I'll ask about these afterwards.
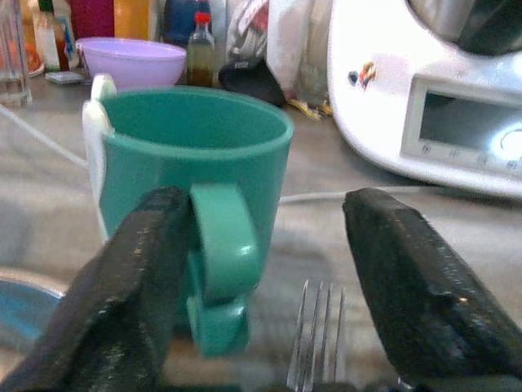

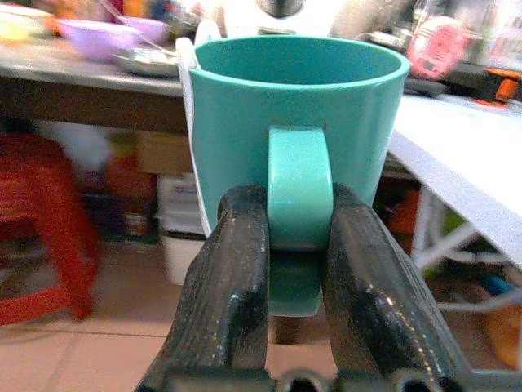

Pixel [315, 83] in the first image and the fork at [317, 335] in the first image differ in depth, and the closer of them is the fork at [317, 335] in the first image.
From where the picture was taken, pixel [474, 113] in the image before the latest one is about 12 inches away.
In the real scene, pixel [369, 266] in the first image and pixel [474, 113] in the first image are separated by 11 inches, point to point.
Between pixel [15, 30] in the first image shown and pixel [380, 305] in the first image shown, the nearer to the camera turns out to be pixel [380, 305] in the first image shown.
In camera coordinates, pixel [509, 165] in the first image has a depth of 11 inches.
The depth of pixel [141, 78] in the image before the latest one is 17 inches.
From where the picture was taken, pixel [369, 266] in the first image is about 3 inches away.
